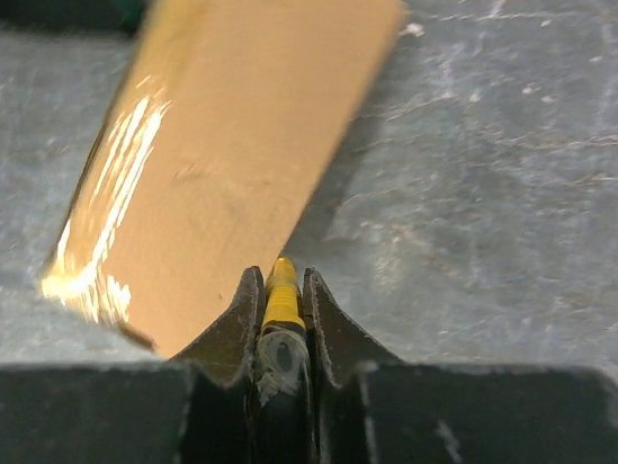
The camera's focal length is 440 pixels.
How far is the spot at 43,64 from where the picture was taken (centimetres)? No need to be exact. Approximately 24 cm.
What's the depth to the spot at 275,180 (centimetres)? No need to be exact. Looks like 19 cm.
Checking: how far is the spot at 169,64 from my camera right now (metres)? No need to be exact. Roughly 0.18 m.
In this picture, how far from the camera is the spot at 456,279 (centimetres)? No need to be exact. The depth is 24 cm.
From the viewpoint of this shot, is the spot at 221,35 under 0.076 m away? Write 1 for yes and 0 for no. 0
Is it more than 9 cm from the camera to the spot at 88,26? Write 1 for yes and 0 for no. 1
